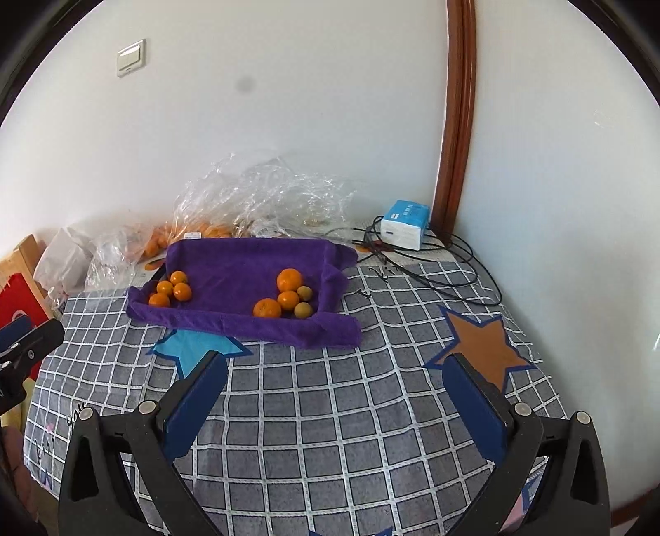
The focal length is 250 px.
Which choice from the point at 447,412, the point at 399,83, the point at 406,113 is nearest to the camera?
the point at 447,412

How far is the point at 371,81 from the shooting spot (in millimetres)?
446

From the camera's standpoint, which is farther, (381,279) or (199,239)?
(199,239)

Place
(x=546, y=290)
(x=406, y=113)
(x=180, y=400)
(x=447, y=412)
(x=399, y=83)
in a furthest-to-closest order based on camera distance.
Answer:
1. (x=406, y=113)
2. (x=399, y=83)
3. (x=546, y=290)
4. (x=447, y=412)
5. (x=180, y=400)

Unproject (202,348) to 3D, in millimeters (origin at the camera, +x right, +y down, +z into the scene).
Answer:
(-191, 97, 322)

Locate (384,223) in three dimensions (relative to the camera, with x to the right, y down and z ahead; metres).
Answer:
(0.104, -0.122, 0.522)

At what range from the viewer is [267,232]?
1.661 feet

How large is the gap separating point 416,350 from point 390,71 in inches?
23.20

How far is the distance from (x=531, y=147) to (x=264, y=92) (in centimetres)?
55.7

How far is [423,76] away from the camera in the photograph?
0.438 metres

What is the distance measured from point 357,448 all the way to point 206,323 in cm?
26.0

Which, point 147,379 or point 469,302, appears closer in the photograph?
point 147,379

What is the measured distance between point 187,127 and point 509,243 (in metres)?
0.759

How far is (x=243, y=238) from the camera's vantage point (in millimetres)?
482

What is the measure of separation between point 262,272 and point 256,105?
1.235ft

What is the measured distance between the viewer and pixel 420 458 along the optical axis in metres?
0.208

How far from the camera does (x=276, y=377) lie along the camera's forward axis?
29.5 centimetres

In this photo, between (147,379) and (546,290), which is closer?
(147,379)

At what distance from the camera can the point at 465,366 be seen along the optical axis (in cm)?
8.8

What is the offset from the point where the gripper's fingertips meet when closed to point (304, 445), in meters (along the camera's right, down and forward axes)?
(-0.034, 0.137, 0.098)

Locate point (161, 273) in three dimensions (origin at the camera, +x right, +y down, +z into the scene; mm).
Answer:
(-331, -15, 404)

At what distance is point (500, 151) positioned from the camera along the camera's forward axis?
403 millimetres

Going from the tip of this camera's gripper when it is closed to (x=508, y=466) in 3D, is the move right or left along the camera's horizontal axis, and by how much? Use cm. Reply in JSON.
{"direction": "right", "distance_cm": 4.4}

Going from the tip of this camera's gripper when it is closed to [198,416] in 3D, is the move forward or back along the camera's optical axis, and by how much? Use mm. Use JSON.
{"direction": "back", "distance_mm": 55}

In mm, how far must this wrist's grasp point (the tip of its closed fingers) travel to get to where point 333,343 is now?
204

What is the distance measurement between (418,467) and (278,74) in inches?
27.89

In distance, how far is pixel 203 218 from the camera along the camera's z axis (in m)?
0.521
